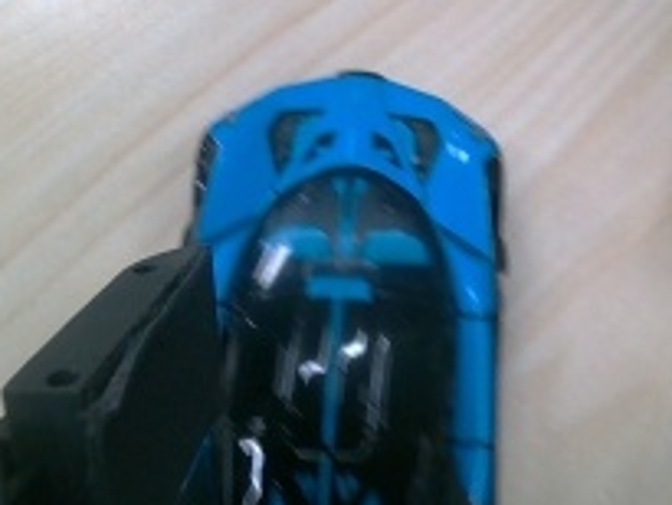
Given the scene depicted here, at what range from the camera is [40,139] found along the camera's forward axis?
0.185 meters

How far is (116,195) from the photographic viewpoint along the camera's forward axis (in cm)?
17.9

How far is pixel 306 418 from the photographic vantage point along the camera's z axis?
4.98 inches

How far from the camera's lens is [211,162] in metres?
0.158

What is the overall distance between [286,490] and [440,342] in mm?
38

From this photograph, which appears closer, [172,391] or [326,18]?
[172,391]

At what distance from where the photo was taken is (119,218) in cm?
17.7

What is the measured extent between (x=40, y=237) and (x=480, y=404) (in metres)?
0.111

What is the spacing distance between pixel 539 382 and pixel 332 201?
6.2 cm

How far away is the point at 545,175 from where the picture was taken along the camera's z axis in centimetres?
17.8

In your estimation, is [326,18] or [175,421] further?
[326,18]

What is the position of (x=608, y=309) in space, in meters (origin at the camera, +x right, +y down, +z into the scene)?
(0.065, 0.014, 0.164)

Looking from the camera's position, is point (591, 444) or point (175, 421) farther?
point (591, 444)

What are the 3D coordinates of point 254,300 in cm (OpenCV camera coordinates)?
(-1.5, 0.9, 13.8)

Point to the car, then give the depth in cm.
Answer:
[349, 342], 13.2 cm

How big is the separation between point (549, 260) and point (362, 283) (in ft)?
0.186

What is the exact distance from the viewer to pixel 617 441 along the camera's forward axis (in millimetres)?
153

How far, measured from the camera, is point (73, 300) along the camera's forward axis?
16.9cm
